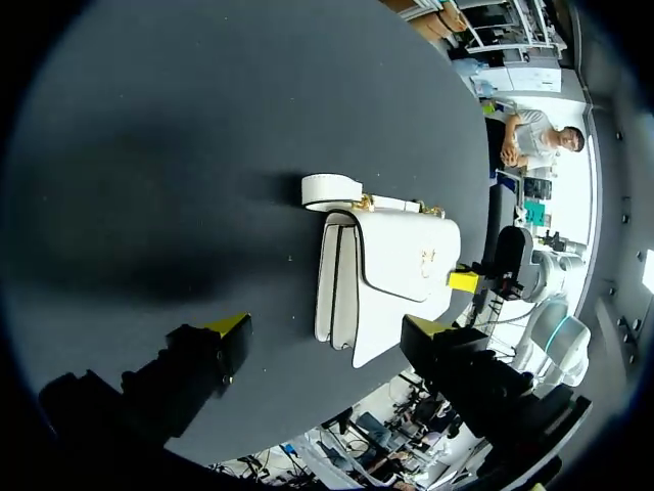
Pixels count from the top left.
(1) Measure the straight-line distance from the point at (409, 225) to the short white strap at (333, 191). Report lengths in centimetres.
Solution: 8.7 cm
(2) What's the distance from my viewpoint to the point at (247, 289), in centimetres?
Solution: 16.1 cm
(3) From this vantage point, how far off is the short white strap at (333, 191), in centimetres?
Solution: 14.2 cm
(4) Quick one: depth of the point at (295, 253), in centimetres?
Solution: 18.2 cm
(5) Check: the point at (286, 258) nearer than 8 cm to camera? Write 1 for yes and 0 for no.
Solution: 0
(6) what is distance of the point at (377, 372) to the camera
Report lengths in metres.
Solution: 0.315 m
